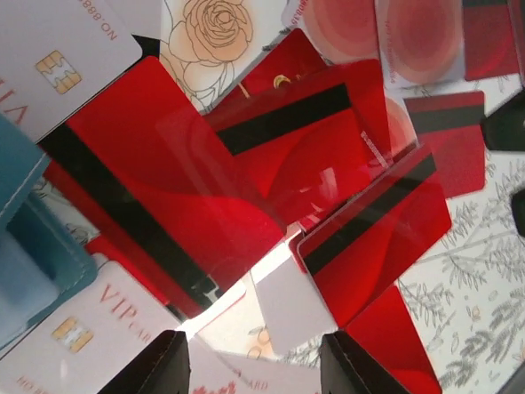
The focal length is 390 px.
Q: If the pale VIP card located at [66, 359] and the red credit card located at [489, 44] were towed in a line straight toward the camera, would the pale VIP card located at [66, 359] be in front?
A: yes
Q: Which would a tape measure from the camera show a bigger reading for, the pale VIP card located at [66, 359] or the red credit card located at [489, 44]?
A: the red credit card
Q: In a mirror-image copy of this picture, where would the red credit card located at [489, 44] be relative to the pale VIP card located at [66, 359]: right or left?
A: left
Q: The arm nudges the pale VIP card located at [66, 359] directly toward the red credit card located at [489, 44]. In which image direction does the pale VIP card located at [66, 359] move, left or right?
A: right
